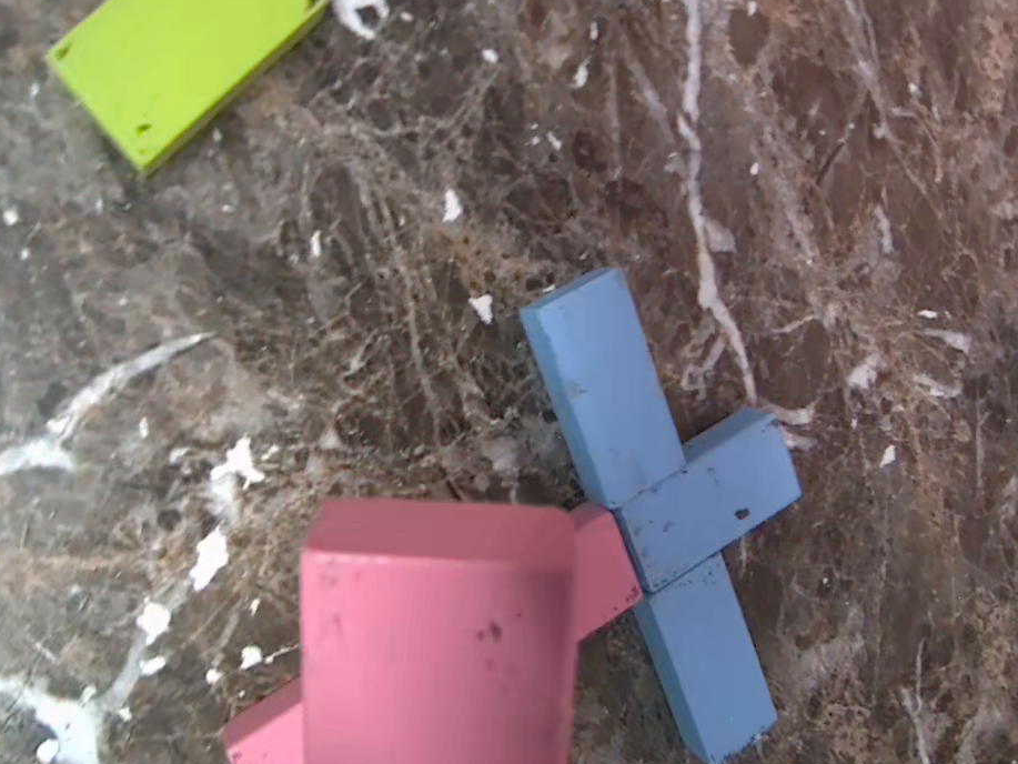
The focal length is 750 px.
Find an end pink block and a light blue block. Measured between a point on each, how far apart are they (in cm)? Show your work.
End pink block: pixel (265, 736), depth: about 19.1 cm
Light blue block: pixel (702, 649), depth: about 23.1 cm
Difference across the image: about 12.7 cm
Depth difference = 23.1 - 19.1 = 4.0 cm
Distance = sqrt(difference across the image^2 + depth difference^2) = sqrt(12.7^2 + 4.0^2) = 13.3 cm
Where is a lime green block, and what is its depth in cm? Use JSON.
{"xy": [221, 4], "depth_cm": 17.4}
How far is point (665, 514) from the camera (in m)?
0.223
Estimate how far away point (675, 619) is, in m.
0.227
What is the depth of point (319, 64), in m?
0.196
